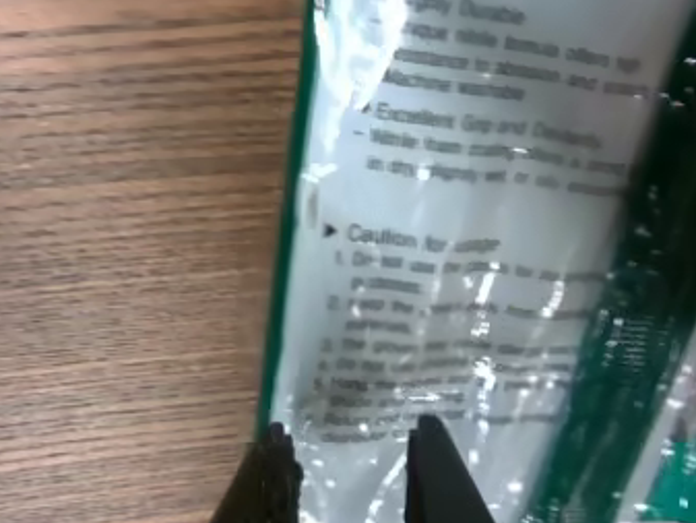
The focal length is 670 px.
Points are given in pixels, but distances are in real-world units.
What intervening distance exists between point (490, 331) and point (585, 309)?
0.02 m

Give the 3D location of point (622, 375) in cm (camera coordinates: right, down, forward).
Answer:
(4.8, 2.0, 11.6)

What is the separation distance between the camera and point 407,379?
108mm

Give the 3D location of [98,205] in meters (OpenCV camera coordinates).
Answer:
(-0.039, -0.009, 0.107)

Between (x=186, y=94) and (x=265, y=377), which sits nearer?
(x=186, y=94)

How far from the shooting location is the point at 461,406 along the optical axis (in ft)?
0.37

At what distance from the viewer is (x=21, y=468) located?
4.92 inches

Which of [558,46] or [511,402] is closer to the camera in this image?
[558,46]

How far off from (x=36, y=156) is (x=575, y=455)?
0.10m

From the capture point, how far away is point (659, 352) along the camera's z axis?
0.12 meters

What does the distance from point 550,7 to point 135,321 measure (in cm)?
8.2

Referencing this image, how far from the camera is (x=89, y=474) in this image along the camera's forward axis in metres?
0.13

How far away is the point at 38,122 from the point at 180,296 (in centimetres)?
3.5

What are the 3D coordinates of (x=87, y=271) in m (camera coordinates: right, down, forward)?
(-0.042, 0.002, 0.111)

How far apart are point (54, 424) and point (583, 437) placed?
9.4 cm

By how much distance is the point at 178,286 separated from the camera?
11.4cm

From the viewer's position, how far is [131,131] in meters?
0.10

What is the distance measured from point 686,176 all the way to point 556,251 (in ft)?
0.08

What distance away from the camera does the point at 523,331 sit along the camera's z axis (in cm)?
10.9

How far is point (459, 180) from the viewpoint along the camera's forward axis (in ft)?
0.32

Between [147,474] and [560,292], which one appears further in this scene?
[147,474]
